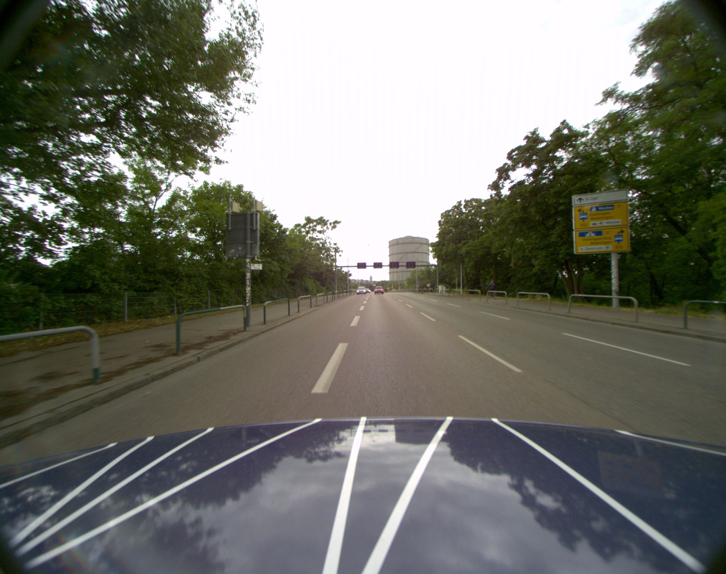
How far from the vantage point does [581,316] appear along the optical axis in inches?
470

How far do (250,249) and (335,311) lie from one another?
7992 mm

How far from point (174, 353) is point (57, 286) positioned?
6340mm

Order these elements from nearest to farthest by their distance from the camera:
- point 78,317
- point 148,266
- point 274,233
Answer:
point 78,317
point 148,266
point 274,233

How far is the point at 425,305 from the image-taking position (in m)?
19.2

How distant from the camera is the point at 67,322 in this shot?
327 inches

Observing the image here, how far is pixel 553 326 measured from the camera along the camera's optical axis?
9806 mm

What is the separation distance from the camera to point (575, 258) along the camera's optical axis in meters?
15.4

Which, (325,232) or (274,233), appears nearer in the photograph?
(274,233)

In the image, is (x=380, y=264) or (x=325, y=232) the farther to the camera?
(x=380, y=264)

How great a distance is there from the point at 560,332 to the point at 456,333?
355 cm

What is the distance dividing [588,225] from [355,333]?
13979mm

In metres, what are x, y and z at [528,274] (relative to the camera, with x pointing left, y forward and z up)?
(-16.10, 25.08, 1.53)

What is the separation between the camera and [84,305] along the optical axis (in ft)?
27.8

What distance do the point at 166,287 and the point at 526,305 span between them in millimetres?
21303

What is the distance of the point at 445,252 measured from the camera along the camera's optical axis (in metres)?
31.2

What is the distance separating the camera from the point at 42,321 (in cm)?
761

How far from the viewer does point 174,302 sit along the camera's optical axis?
12369 millimetres

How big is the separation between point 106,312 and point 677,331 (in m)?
19.0

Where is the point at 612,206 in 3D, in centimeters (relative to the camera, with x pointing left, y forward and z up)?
(-1283, 1320, 432)

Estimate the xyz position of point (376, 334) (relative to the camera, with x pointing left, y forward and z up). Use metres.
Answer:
(-0.40, 8.84, -1.55)

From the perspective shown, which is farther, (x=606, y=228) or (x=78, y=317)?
(x=606, y=228)

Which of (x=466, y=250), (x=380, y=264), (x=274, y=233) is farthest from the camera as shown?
(x=380, y=264)
